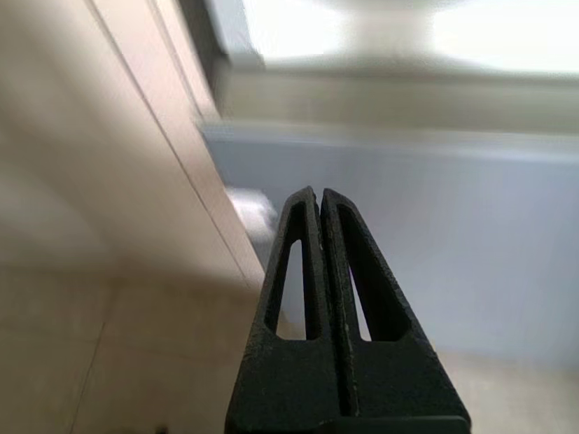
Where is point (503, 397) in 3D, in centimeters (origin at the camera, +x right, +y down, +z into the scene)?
(45.0, 38.3, 96.4)

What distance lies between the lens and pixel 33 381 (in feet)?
3.580

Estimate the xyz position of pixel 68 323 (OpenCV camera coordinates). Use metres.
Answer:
(-0.572, 0.274, 1.144)

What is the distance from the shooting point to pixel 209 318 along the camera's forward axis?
110.0 cm

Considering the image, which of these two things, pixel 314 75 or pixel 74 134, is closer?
pixel 314 75

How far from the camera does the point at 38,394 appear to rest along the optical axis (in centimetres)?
107.6

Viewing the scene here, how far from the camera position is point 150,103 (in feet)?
1.515

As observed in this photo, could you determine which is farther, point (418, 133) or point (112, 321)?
point (112, 321)

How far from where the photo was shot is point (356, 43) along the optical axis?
342mm

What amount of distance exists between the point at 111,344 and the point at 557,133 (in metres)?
1.077

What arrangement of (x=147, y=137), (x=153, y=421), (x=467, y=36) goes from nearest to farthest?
(x=467, y=36) < (x=147, y=137) < (x=153, y=421)

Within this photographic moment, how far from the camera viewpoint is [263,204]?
447 mm

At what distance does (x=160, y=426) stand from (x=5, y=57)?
856 mm

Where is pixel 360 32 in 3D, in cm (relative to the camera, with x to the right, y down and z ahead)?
(5.1, -13.6, 33.4)

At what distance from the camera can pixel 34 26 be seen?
1.257 ft

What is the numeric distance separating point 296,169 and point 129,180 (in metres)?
0.329

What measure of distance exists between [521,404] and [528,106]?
851 mm

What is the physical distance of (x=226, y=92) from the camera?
1.156 feet

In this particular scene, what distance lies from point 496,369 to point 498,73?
835 millimetres

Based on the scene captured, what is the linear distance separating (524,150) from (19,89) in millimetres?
481

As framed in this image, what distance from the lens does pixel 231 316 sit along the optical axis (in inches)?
43.10

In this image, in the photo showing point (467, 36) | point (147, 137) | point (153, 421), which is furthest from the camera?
point (153, 421)

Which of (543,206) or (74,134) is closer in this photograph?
(543,206)
